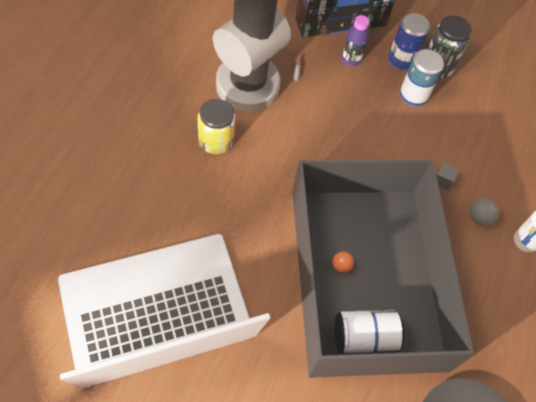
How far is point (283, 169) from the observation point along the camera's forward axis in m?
1.369

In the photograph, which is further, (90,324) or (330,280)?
(330,280)

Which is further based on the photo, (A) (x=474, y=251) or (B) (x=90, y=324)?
(A) (x=474, y=251)

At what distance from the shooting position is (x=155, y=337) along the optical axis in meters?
1.161

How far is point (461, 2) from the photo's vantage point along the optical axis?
1655mm

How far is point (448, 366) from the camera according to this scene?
115.0 cm

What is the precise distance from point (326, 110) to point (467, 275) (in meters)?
0.468

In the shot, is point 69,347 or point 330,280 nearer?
point 69,347

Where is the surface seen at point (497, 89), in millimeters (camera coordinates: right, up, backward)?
(535, 260, -1524)

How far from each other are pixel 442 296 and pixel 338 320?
20.6cm

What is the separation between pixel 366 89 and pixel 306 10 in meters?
0.224

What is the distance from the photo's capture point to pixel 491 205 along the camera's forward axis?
1.302 meters

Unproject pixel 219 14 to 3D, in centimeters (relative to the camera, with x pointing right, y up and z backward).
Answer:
(-11.7, 44.6, -156.7)

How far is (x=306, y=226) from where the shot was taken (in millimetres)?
1173

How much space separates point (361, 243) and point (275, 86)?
1.302 feet

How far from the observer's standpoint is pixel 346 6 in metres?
1.496

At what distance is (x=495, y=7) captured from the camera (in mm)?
1656
